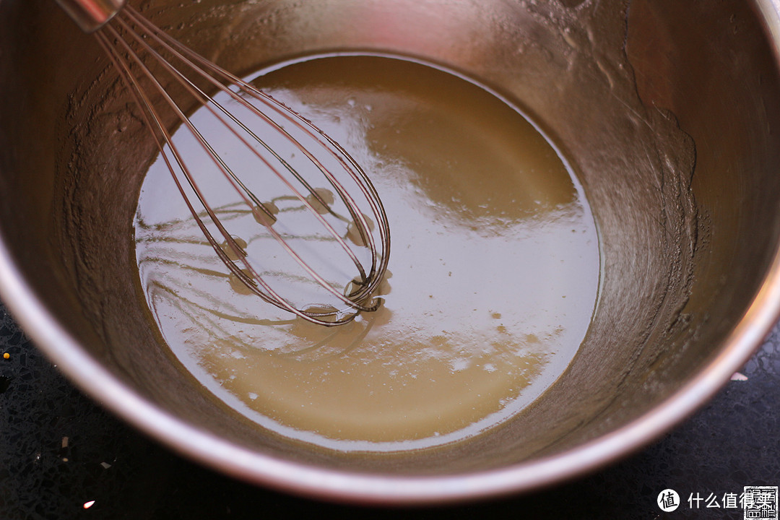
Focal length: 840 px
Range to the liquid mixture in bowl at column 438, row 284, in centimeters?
roughly 26.3 cm

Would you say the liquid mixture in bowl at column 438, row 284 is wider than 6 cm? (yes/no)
yes

